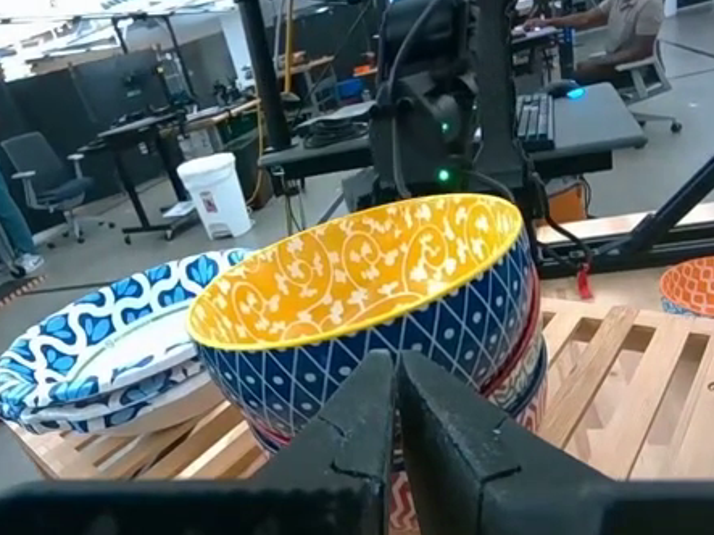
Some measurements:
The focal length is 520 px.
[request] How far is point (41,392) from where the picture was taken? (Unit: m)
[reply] 0.294 meters
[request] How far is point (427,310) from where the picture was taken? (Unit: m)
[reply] 0.138 meters
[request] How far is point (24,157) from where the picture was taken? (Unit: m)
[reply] 4.429 meters
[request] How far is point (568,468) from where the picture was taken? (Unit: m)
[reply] 0.060 meters
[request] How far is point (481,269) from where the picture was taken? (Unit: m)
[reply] 0.145 meters
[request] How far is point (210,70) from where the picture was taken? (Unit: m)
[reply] 4.954 meters
